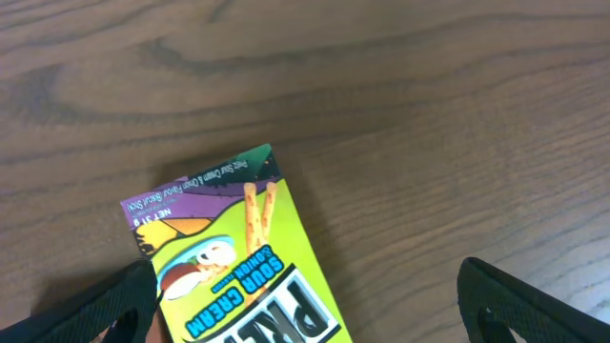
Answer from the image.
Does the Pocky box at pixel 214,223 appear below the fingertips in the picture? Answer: No.
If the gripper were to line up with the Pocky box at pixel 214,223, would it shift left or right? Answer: Left.
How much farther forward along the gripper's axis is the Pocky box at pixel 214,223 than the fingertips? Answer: 5.5 centimetres.
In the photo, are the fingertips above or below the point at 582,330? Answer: Above.
